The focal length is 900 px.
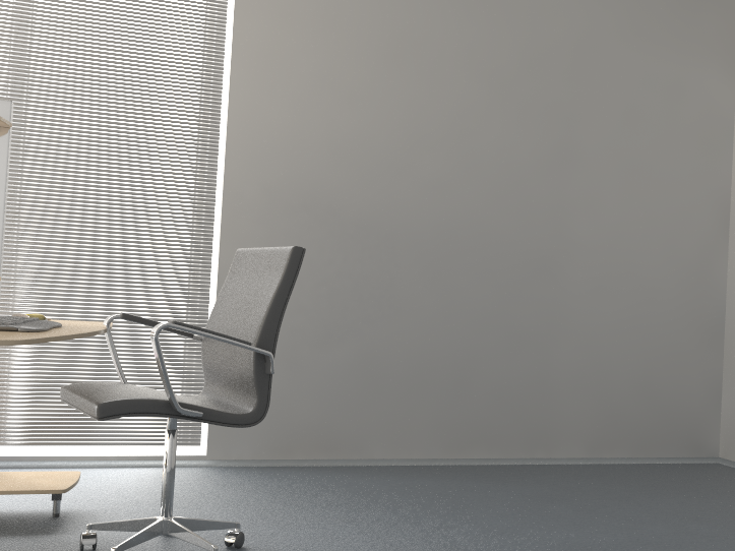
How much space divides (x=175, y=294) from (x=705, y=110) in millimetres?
3336

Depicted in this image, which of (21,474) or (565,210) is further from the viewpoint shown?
(565,210)

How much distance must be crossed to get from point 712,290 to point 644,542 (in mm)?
2425

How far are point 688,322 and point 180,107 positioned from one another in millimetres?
3207

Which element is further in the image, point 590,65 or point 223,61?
point 590,65

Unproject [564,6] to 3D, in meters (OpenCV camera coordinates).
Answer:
(1.14, -1.55, 5.16)

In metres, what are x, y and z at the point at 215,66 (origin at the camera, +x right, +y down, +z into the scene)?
(-0.78, -1.07, 4.64)

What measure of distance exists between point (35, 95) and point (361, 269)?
5.97 ft

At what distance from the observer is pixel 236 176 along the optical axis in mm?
4597

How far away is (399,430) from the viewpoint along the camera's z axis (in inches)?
191

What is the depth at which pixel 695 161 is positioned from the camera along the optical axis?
5414 mm

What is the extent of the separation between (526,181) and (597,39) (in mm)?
967

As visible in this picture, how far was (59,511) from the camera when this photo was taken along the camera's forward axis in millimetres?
3435

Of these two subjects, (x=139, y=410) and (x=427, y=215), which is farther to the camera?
(x=427, y=215)

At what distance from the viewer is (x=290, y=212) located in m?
4.68

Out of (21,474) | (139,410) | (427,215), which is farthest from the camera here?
(427,215)

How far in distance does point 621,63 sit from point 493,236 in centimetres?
133

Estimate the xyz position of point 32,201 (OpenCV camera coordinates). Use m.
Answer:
(-1.61, -0.35, 4.38)

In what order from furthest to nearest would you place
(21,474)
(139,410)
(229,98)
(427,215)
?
1. (427,215)
2. (229,98)
3. (21,474)
4. (139,410)

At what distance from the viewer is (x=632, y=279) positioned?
17.3 ft

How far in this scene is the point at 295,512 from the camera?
3.67 meters

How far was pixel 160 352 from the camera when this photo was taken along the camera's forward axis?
107 inches

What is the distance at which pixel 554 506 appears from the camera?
401 cm
